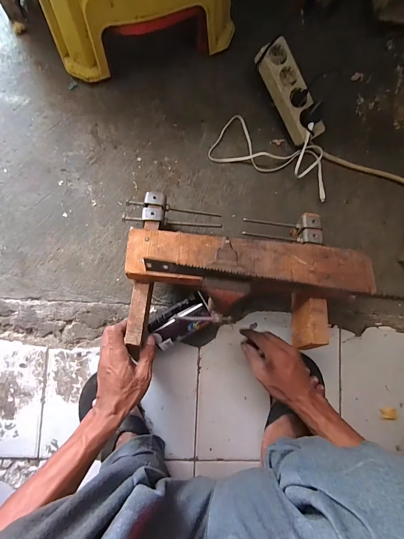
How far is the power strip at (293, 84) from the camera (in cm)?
58.4
